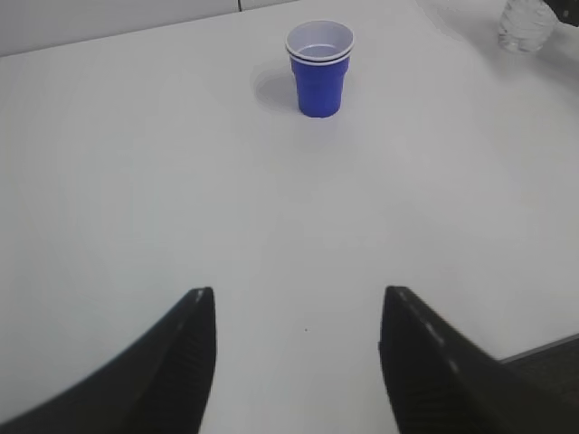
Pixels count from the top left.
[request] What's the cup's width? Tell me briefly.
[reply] Close to 58 mm.
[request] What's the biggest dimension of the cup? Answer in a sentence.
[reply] It's 104 mm long.
